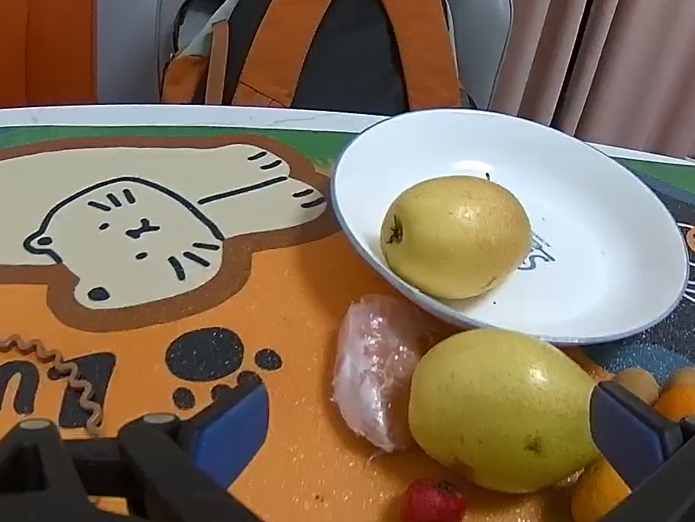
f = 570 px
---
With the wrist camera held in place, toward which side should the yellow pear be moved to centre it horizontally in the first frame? left
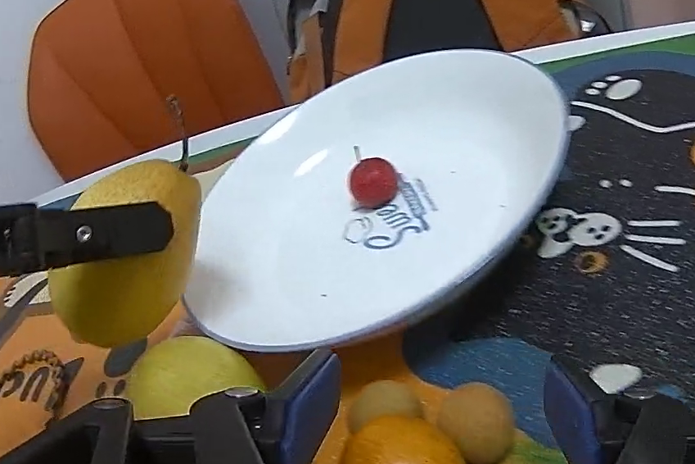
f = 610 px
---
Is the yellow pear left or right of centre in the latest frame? left
